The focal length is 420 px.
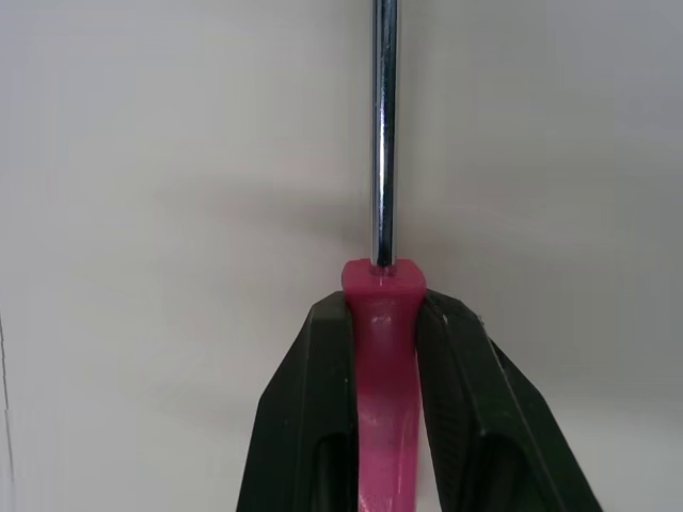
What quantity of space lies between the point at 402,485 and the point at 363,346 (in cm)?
4.3

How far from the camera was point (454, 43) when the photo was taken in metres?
0.08

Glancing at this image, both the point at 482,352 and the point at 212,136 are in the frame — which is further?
the point at 212,136

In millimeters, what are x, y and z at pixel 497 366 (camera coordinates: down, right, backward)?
(17, 25, -67)

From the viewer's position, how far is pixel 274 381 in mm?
68

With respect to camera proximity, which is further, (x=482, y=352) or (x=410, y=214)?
(x=410, y=214)

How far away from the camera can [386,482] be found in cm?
10.4

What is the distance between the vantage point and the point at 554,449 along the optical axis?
0.06 m

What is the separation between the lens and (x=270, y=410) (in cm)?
6.3

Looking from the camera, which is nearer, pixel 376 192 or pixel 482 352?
pixel 482 352

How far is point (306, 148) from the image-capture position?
0.10 metres

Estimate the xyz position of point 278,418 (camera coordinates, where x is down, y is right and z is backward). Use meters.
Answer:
(0.024, -0.010, -0.062)

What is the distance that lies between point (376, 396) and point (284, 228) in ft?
0.15

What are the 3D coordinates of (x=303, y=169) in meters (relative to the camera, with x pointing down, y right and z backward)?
(-0.022, -0.009, -0.102)

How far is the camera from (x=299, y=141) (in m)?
0.10

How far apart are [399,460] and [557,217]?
0.07 metres

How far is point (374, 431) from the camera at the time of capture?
0.10 m

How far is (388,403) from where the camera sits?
0.315ft

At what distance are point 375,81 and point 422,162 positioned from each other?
0.066 ft

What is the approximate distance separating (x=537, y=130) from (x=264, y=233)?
69 mm
